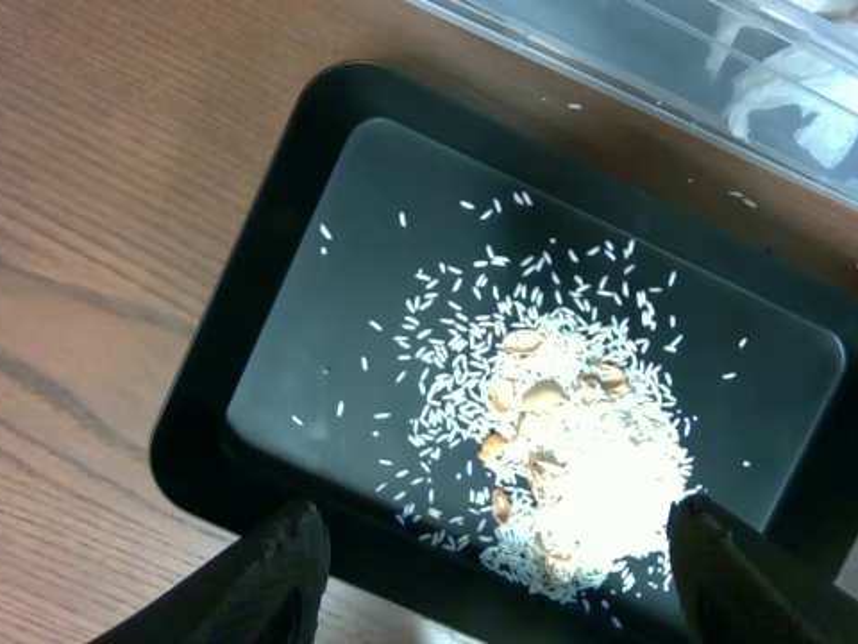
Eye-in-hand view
(1) How far is the black tray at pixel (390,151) from the end effector fingertips?
Solution: approximately 19.6 cm
